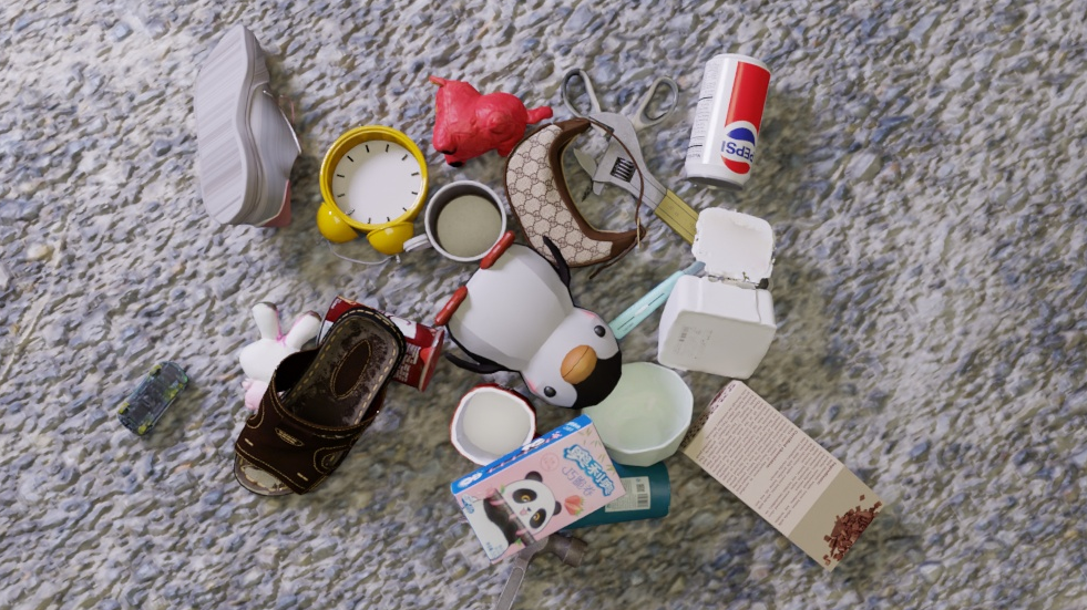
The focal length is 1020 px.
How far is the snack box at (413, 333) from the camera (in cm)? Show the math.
Opposite edges: (322, 324), (438, 362)
True size ≈ 12.9 cm
Size in pixels = √((438 − 322)² + (362 − 324)²) = 122 px
Distance = focal length × true size / size in pixels = 1020 × 12.9 / 122 = 107.9 cm
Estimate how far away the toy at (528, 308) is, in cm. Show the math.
Opposite edges: (471, 276), (611, 392)
True size ≈ 18.7 cm
Size in pixels = √((611 − 471)² + (392 − 276)²) = 182 px
Distance = focal length × true size / size in pixels = 1020 × 18.7 / 182 = 104.8 cm
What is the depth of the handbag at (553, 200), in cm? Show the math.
Opposite edges: (536, 130), (607, 263)
True size ≈ 16.0 cm
Size in pixels = √((607 − 536)² + (263 − 130)²) = 151 px
Distance = focal length × true size / size in pixels = 1020 × 16.0 / 151 = 108.1 cm
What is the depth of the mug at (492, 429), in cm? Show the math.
Opposite edges: (449, 426), (535, 425)
True size ≈ 9.0 cm
Size in pixels = √((535 − 449)² + (426 − 425)²) = 86 px
Distance = focal length × true size / size in pixels = 1020 × 9.0 / 86 = 106.7 cm
